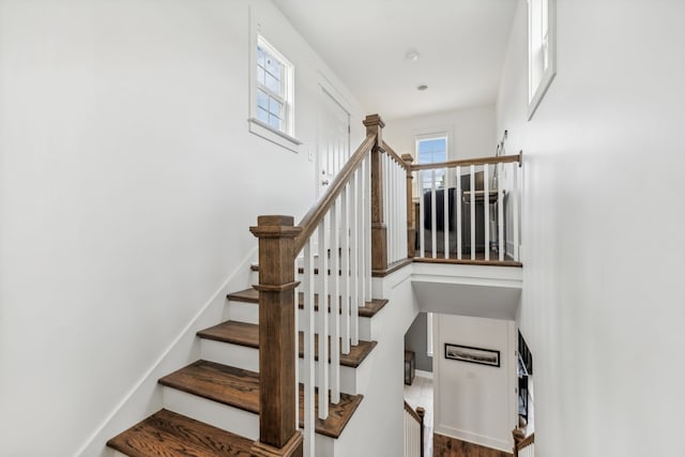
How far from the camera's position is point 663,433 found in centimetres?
71

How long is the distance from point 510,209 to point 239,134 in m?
2.61

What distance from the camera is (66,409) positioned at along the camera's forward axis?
1.38 metres

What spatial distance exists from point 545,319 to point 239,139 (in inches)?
94.1

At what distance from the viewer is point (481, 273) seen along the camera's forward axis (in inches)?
102

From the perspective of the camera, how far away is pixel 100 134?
1.53 m

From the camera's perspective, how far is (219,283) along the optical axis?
2.24 metres

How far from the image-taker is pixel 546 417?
173cm

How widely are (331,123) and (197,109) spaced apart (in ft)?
7.43

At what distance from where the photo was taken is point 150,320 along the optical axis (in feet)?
5.74

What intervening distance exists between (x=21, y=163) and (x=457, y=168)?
2.67 meters

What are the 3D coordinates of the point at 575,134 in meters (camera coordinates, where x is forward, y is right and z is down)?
(1.24, 0.93, -0.37)

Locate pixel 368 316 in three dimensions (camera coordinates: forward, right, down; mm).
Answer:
(1711, 144, 481)

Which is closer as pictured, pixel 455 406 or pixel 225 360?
pixel 225 360

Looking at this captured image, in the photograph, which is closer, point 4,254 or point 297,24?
point 4,254

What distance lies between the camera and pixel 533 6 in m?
2.24

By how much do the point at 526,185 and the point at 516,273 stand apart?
0.71m

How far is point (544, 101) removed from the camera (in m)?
1.77

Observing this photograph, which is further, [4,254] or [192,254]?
[192,254]

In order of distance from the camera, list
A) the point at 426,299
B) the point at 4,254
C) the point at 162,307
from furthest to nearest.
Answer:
1. the point at 426,299
2. the point at 162,307
3. the point at 4,254

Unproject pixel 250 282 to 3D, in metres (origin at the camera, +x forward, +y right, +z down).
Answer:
(2.54, -0.75, 0.44)

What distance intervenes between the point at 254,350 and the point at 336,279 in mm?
751

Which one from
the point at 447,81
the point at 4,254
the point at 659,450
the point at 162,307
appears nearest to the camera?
the point at 659,450
